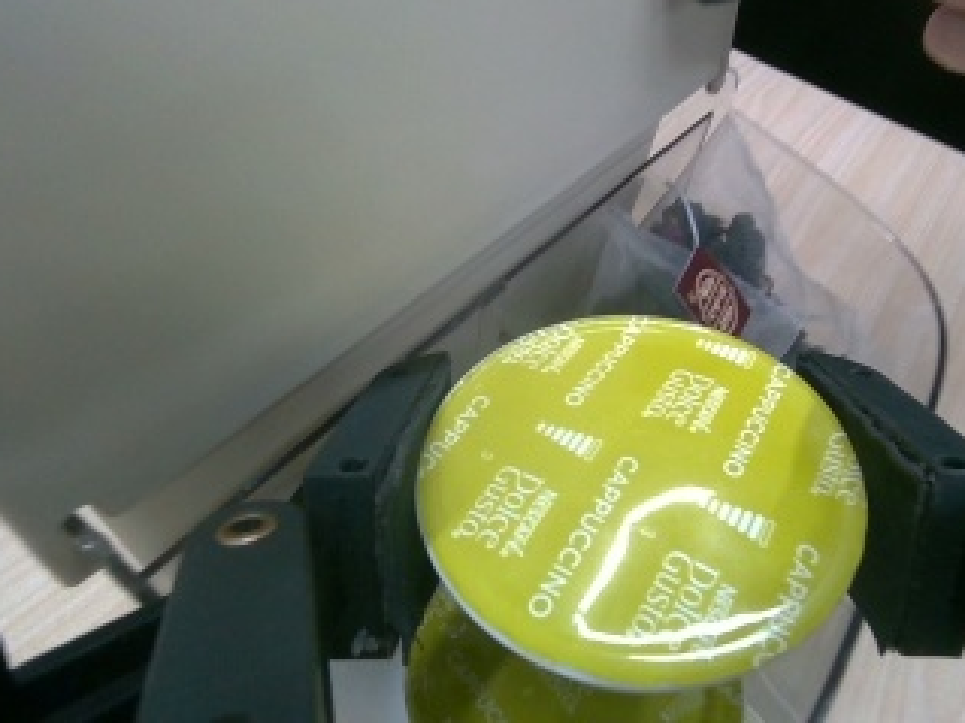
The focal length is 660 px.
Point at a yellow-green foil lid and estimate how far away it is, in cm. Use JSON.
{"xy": [473, 685], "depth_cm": 8.2}
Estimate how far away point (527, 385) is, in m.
0.080
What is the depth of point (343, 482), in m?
0.064
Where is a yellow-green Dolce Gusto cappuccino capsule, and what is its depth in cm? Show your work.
Pixel: (642, 503)
Opposite edges: (418, 503), (863, 503)
Size in pixels = 863 − 418 = 445 px
Physical size ≈ 4.7 cm
Distance from the camera = focal length × physical size / size in pixels = 660 × 4.7 / 445 = 7.0 cm
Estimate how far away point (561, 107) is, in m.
0.118
